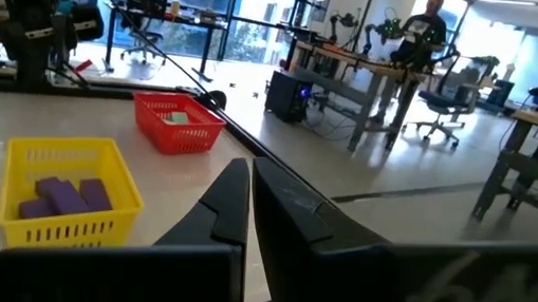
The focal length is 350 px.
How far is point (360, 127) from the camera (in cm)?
335.1
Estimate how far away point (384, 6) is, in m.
3.769
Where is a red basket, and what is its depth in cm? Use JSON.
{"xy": [178, 139], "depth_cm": 52.9}
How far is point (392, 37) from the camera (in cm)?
341.1
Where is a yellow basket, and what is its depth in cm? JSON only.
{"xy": [72, 158], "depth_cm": 39.8}
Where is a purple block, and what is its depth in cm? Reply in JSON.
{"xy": [34, 209], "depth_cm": 32.2}
